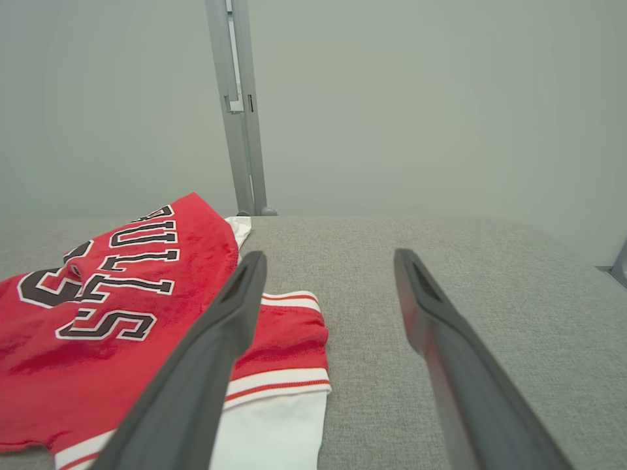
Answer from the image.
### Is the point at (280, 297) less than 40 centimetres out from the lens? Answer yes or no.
yes

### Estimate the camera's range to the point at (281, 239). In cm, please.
40.2

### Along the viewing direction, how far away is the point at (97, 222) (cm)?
46.4

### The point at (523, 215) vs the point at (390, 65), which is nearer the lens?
point at (390, 65)

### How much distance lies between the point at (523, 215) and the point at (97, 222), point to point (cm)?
90.2

